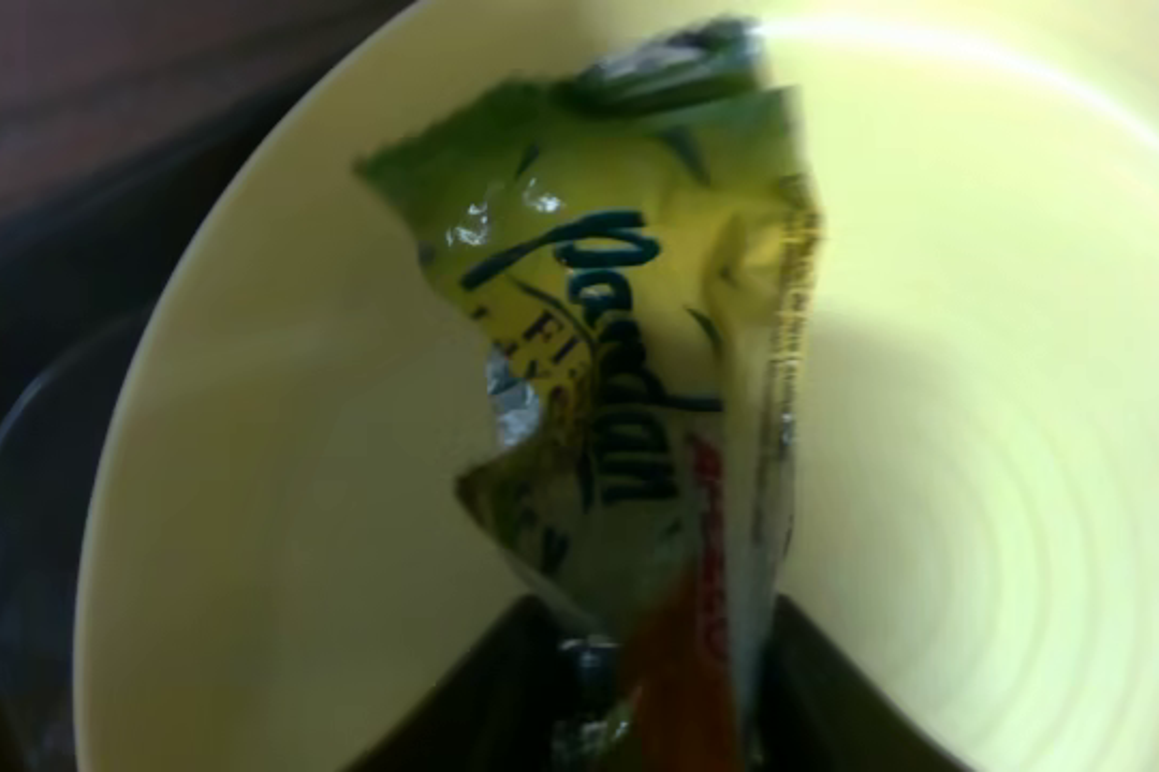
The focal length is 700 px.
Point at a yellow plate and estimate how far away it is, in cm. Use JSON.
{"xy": [1059, 567], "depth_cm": 9.8}
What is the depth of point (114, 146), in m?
0.11
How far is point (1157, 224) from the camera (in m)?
0.10
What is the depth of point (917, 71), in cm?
9.9
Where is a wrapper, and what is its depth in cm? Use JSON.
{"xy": [602, 194], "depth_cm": 9.5}
